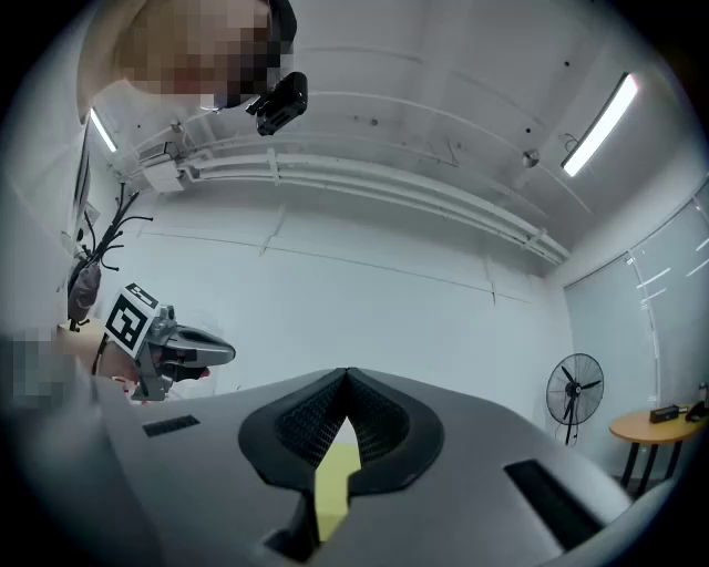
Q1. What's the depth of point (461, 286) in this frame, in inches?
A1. Roughly 59.5 in

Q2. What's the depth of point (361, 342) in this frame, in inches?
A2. Roughly 48.5 in

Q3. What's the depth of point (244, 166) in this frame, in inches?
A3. Roughly 52.7 in

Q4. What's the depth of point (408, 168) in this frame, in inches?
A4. Roughly 57.8 in

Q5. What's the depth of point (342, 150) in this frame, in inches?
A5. Roughly 52.8 in

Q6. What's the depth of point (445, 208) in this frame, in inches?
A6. Roughly 54.8 in

